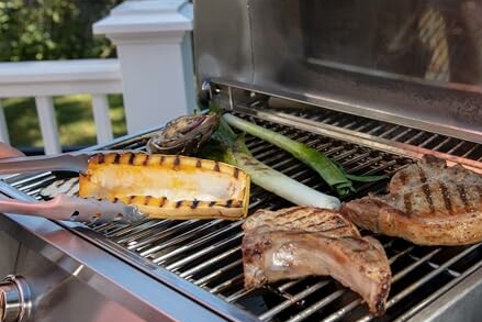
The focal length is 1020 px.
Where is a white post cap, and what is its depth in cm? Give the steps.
Position in the image: (147, 19)
Endpoints: (93, 25), (192, 13)
Span in pixels = √((192 - 93)² + (25 - 13)²) = 100 px
Actual span ≈ 17.5 cm
Distance = focal length × actual span / span in pixels = 1020 × 17.5 / 100 = 178.5 cm
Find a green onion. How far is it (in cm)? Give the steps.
Position in the image: (304, 156)
Endpoints: (225, 113), (372, 181)
Span in pixels = √((372 - 225)² + (181 - 113)²) = 162 px
Actual span ≈ 20.2 cm
Distance = focal length × actual span / span in pixels = 1020 × 20.2 / 162 = 127.2 cm
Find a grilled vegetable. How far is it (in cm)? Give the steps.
Position in the image: (168, 185)
Endpoints: (80, 176), (247, 196)
Span in pixels = √((247 - 80)² + (196 - 176)²) = 168 px
Actual span ≈ 19.5 cm
Distance = focal length × actual span / span in pixels = 1020 × 19.5 / 168 = 118.4 cm
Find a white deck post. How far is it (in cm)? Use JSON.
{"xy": [153, 58], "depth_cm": 180.9}
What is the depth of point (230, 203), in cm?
115.3
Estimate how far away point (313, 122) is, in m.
1.431
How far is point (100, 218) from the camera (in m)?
1.135
